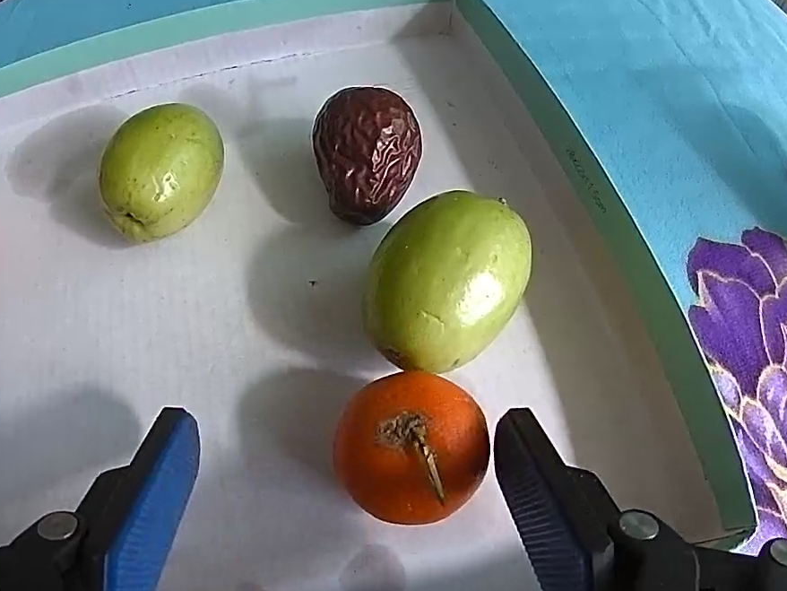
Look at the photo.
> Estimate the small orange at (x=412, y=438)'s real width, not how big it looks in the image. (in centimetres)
3.4 centimetres
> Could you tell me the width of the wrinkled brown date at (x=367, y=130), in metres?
0.032 metres
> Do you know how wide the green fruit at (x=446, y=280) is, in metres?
0.048 metres
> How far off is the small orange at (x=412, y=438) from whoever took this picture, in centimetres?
11.0 centimetres
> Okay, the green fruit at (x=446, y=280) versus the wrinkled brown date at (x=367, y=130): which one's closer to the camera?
The green fruit
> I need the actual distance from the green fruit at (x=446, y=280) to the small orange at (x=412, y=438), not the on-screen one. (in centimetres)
3.6 centimetres
